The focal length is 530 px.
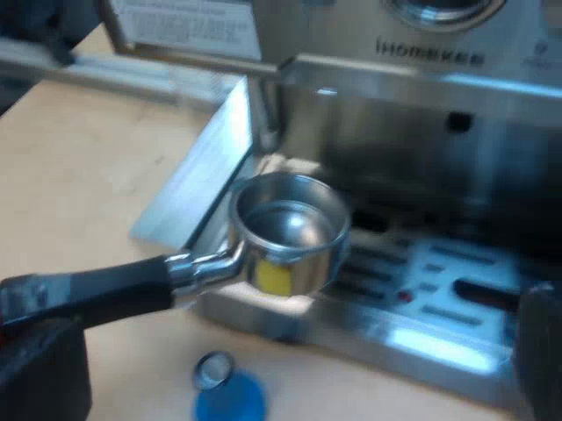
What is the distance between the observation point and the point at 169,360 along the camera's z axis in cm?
40.5

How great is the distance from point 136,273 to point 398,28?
0.493 ft

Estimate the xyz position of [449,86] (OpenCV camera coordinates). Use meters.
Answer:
(0.060, -0.050, 0.201)

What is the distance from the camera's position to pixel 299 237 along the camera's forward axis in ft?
0.92

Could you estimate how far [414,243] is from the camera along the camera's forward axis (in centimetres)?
38.1

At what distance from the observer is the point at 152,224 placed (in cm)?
42.3

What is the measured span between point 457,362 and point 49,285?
235 millimetres

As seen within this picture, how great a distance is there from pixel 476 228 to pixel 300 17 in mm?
236

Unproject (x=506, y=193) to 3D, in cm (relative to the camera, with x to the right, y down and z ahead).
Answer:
(15.4, -1.9, 38.4)

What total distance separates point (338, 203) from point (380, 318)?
0.368 feet

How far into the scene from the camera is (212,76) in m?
0.48

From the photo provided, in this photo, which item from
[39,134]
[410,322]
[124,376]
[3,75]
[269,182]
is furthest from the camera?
[3,75]

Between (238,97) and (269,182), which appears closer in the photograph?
(269,182)

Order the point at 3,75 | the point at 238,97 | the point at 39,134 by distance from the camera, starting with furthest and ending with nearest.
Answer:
the point at 3,75
the point at 39,134
the point at 238,97

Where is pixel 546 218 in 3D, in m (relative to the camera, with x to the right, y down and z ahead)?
(0.181, -0.001, 0.380)

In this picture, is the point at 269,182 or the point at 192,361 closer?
the point at 269,182

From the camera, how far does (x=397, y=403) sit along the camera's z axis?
14.54 inches

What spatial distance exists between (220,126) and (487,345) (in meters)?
0.29

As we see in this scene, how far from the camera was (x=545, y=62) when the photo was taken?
0.18 metres

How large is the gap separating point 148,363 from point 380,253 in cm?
19.2

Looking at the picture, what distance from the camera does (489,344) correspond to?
1.082 feet

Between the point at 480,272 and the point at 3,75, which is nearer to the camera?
the point at 480,272

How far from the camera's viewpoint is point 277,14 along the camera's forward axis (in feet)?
0.68
